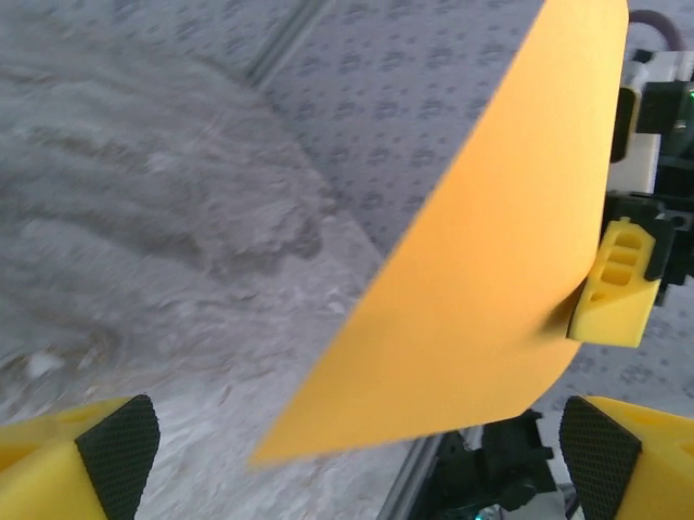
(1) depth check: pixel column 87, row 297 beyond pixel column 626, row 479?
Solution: yes
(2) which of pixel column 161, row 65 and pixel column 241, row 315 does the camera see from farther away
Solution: pixel column 161, row 65
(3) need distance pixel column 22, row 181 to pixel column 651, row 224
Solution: 46.6 centimetres
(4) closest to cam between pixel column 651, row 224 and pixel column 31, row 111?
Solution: pixel column 651, row 224
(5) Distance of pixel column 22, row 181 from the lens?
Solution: 37.0 centimetres
